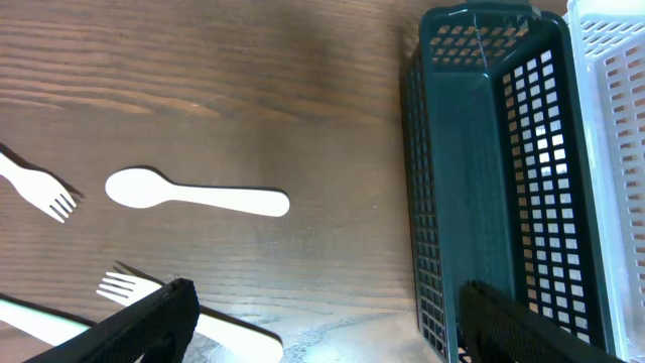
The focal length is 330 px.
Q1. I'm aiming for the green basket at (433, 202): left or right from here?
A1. right

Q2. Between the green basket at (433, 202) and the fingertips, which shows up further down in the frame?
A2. the fingertips

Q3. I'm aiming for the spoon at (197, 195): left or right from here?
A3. left

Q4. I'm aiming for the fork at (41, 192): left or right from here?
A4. left

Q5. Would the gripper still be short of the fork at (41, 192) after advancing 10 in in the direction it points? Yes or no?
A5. no

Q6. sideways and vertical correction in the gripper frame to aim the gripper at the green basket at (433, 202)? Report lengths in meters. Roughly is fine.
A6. 0.08 m right; 0.05 m down

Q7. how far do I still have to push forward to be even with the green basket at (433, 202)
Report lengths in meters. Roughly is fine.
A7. 0.14 m

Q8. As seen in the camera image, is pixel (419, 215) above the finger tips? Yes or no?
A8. yes

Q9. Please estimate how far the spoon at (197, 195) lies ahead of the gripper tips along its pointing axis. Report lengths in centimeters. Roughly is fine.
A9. 19 cm

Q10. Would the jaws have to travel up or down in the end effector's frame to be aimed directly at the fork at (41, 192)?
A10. down

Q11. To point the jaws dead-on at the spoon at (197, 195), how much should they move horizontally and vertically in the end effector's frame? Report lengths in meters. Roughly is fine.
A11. 0.11 m left; 0.07 m down

